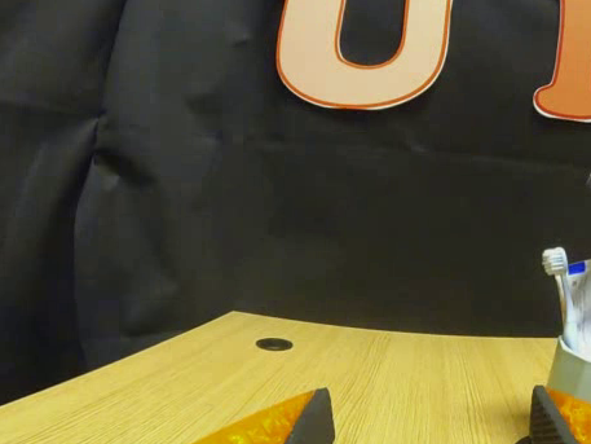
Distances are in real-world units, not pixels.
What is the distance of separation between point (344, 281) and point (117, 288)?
412 millimetres

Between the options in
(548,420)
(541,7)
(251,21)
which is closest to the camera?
(548,420)

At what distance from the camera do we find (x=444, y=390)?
451mm

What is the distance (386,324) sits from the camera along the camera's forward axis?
66.8 cm

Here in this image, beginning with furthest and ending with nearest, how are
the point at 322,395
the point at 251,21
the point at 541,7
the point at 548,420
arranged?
1. the point at 251,21
2. the point at 541,7
3. the point at 322,395
4. the point at 548,420

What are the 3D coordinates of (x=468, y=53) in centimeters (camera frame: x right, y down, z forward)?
(24.8, -29.7, 54.3)

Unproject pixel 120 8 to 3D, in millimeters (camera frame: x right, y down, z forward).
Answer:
(-349, -410, 605)

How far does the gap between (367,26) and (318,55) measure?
94mm

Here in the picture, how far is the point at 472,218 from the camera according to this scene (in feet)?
1.936

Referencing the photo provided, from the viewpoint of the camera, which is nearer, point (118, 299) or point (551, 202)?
point (551, 202)

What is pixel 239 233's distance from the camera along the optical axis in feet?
2.345

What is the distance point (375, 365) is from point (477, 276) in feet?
0.761

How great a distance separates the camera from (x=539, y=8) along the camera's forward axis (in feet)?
1.607

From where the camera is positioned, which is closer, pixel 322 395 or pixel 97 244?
pixel 322 395

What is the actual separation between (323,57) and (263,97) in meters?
0.126

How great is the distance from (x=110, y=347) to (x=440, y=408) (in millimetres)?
597

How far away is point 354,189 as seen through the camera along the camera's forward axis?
642 mm

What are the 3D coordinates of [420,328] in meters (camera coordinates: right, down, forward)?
(0.202, 0.204, 0.649)

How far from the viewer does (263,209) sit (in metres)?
0.696

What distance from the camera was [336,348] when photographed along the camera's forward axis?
60.5 centimetres

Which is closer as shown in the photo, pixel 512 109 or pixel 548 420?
pixel 548 420

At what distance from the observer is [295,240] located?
68.8 centimetres

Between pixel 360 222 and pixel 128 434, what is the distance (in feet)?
1.574
